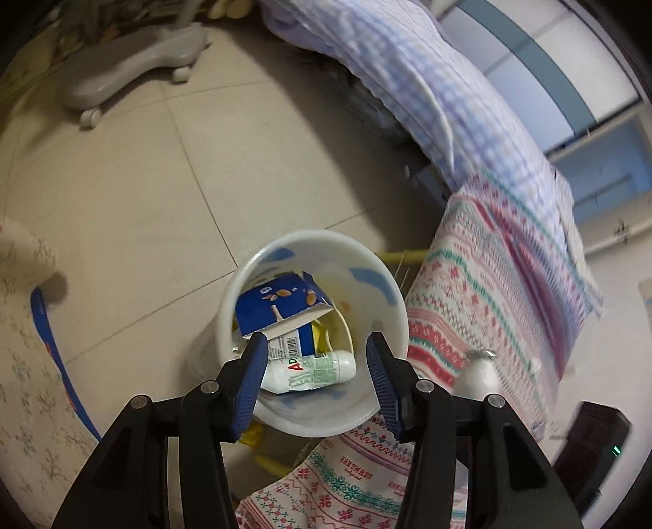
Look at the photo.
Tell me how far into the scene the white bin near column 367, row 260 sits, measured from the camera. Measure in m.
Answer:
Somewhere near 0.250 m.
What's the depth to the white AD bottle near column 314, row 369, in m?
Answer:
0.254 m or so.
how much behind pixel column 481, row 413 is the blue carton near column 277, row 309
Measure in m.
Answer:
Roughly 0.194 m.
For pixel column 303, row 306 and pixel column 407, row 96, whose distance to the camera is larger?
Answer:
It would be pixel column 407, row 96.
